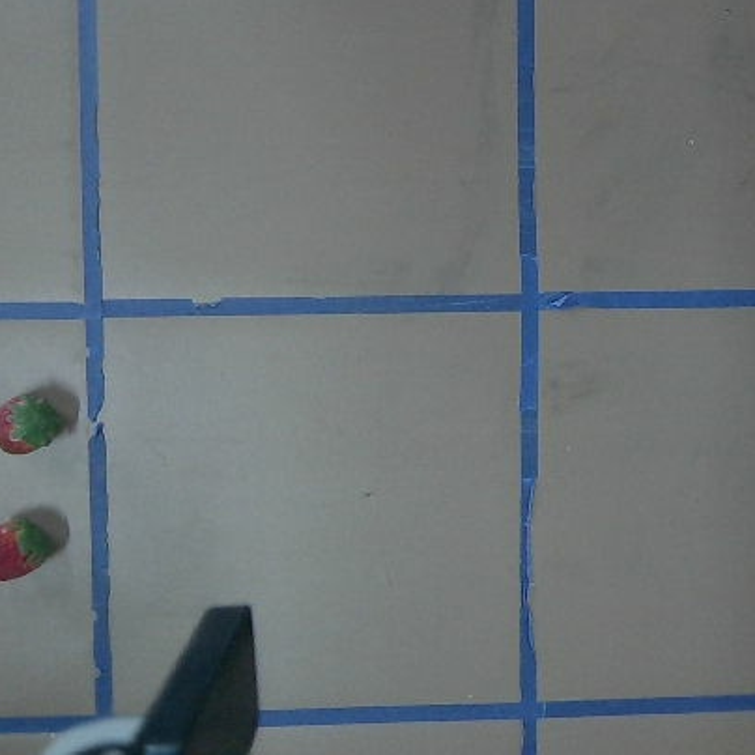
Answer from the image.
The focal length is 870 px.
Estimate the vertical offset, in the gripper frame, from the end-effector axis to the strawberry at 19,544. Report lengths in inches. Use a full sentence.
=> The up/down offset of the strawberry at 19,544 from the tool axis, in the gripper frame, is 4.0 inches down.
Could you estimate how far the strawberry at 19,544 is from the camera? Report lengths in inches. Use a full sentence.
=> Along the camera's viewing axis, the strawberry at 19,544 is 18.5 inches out.
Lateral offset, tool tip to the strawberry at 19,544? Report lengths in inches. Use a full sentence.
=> Taken left-right from the claw, the strawberry at 19,544 is located 9.7 inches to the left.
